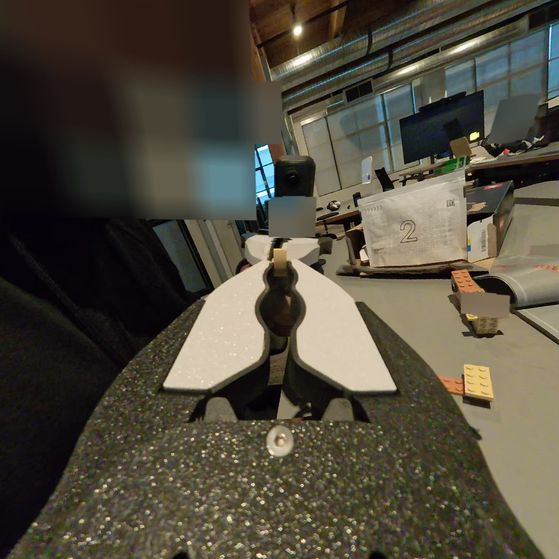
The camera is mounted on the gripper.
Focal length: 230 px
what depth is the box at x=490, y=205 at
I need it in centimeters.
39.1 centimeters.
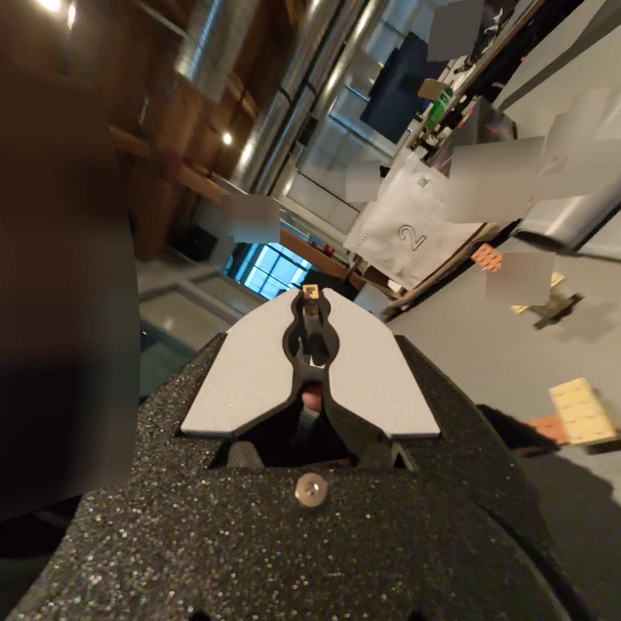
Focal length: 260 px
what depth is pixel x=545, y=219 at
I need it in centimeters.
19.7 centimeters.
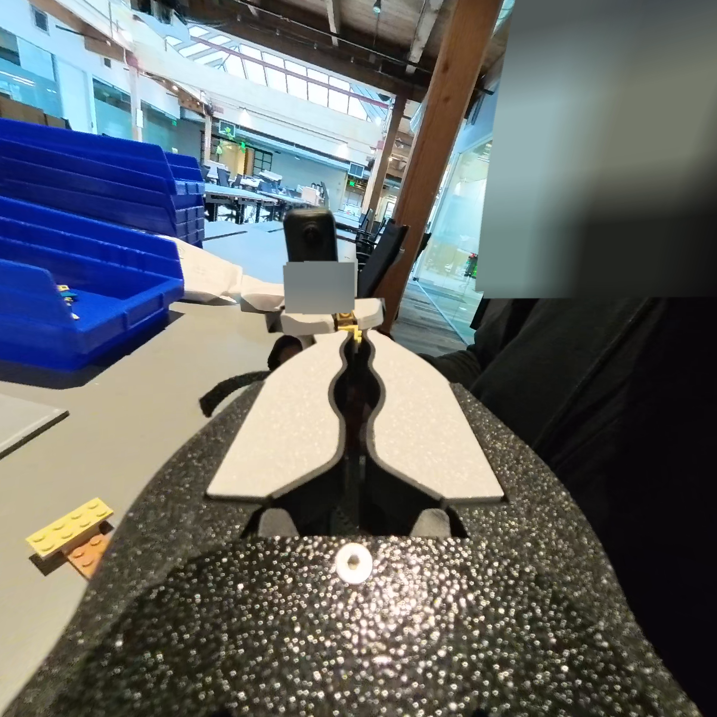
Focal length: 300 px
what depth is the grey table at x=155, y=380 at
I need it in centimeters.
31.2 centimeters.
